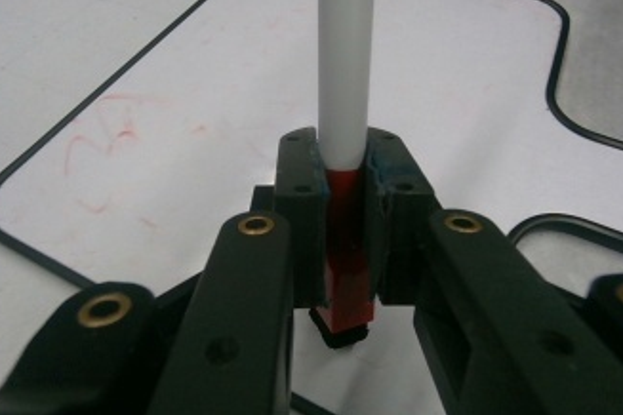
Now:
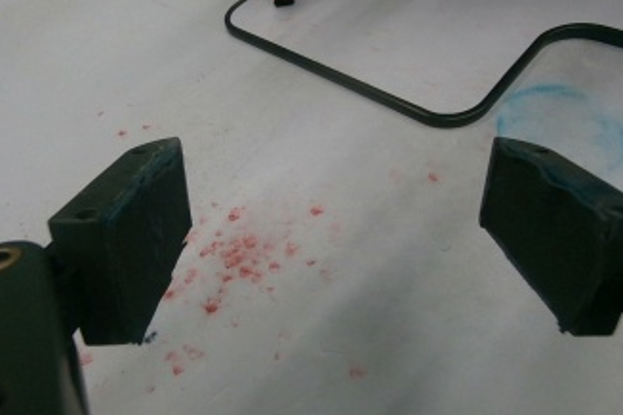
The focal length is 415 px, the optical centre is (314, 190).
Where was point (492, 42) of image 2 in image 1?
hidden
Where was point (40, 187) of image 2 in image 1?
out of view
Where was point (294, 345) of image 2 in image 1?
out of view
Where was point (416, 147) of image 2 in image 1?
out of view
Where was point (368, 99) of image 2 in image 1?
hidden
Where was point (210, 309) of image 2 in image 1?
out of view
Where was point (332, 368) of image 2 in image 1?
out of view
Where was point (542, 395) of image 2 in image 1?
out of view
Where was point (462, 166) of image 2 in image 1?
out of view
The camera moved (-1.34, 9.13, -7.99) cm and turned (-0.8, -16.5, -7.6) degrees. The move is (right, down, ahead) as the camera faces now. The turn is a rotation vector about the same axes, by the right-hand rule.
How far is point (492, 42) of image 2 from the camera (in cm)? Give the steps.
Same point in image 1: hidden, so can't triangulate
Estimated depth ≈ 18.7 cm
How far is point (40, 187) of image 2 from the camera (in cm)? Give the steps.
Same point in image 1: out of view, so can't triangulate
Estimated depth ≈ 19.1 cm
